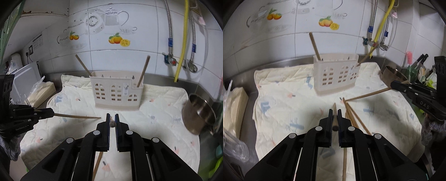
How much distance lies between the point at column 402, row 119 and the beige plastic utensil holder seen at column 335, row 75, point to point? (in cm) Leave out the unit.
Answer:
35
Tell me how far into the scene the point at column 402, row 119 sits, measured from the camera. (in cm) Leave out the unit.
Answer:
28
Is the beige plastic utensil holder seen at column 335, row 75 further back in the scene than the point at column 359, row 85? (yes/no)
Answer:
No.
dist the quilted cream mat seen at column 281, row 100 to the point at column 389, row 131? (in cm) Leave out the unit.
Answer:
41
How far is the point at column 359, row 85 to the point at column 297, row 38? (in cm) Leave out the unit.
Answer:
36
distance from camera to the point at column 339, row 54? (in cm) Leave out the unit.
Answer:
33
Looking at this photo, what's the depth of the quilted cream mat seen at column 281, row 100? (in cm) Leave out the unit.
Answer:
28
